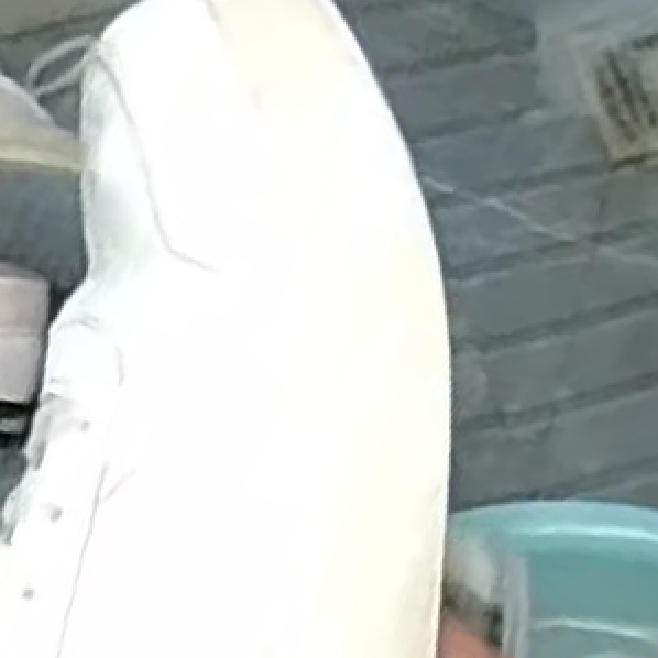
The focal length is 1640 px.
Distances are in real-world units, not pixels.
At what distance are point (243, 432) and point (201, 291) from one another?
0.085 feet

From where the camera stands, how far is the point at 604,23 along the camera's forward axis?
39.89 inches

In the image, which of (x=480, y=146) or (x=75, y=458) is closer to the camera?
(x=75, y=458)

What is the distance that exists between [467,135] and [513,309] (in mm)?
118

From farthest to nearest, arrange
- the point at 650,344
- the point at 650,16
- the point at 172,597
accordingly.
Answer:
the point at 650,16, the point at 650,344, the point at 172,597

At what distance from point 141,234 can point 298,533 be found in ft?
0.197

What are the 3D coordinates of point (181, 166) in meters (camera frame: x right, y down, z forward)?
(-0.026, -0.029, 0.296)

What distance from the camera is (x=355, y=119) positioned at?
0.978 ft

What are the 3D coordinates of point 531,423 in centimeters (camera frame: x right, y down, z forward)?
(11.0, 5.1, 88.5)

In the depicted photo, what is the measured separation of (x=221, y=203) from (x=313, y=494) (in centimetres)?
5.4

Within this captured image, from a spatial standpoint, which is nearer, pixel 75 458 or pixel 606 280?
pixel 75 458

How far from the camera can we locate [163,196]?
29.5 centimetres

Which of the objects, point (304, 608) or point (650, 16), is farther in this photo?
point (650, 16)

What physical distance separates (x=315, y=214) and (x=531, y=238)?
66.0cm

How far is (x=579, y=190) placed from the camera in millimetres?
959

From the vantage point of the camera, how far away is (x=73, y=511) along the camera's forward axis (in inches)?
11.15

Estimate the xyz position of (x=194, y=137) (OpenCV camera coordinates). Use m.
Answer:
(-0.024, -0.034, 0.297)

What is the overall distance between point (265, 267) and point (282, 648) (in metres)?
0.068

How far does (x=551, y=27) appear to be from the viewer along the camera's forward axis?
101.3 centimetres

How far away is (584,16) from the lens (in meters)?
1.015

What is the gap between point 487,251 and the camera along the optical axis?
3.067ft

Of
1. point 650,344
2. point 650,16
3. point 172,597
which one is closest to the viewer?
point 172,597

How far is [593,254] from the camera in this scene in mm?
937
